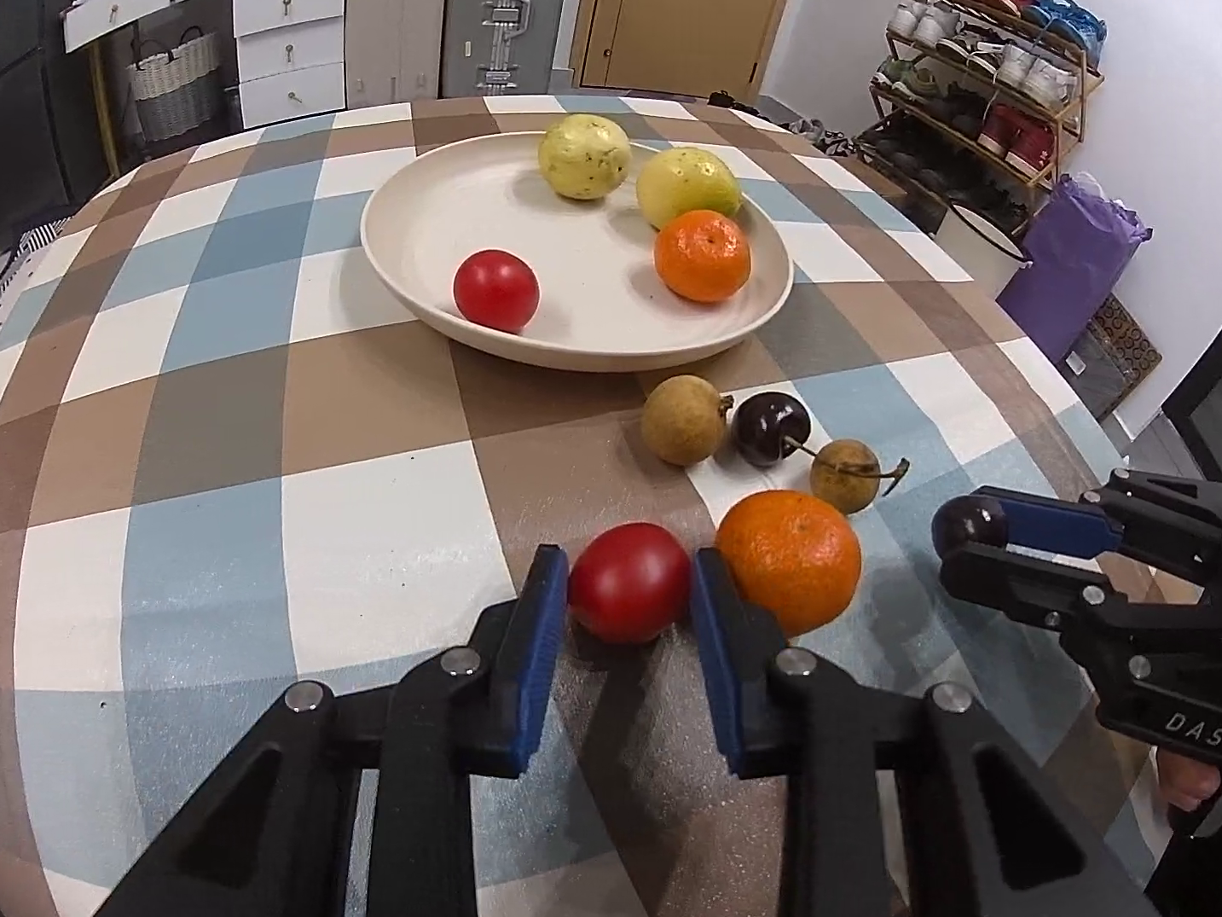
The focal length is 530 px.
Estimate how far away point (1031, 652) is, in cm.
17.5
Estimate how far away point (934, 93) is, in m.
1.392
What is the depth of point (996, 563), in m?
0.130
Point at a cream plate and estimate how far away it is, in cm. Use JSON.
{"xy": [405, 250], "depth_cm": 26.1}
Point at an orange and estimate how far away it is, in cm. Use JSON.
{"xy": [789, 561], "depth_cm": 14.0}
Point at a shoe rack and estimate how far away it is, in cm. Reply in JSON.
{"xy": [985, 79], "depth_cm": 112.3}
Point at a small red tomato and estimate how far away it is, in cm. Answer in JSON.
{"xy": [628, 583], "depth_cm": 13.9}
